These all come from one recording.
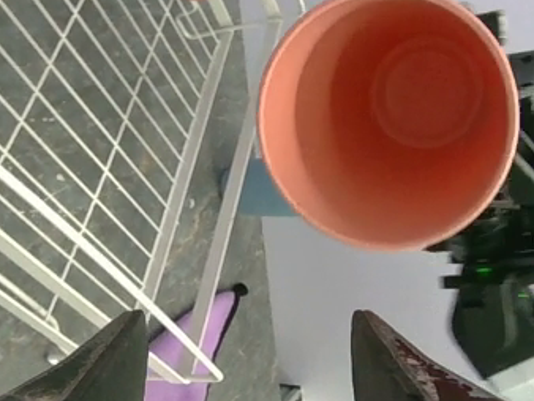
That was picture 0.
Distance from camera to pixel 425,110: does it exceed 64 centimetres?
No.
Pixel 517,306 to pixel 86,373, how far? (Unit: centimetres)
39.0 centimetres.
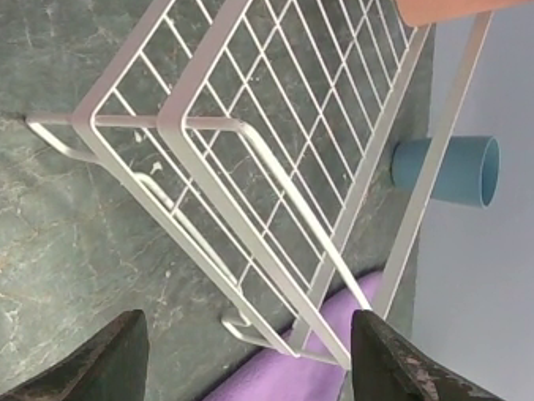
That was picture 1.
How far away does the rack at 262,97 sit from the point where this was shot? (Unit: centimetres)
48.2 centimetres.
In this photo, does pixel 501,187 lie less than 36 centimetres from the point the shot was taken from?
No.
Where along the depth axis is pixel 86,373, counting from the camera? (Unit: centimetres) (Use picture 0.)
9.9 centimetres.
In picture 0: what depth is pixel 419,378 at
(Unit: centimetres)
9.8 centimetres.
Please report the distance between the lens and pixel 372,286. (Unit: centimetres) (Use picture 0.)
86.4 centimetres.
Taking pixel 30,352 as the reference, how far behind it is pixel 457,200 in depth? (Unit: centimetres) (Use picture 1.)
35.7 centimetres.
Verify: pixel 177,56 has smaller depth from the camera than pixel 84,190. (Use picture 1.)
No.
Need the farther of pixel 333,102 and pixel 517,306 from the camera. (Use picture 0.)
Pixel 517,306.
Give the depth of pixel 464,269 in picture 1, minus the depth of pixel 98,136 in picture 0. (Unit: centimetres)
31.6 centimetres.
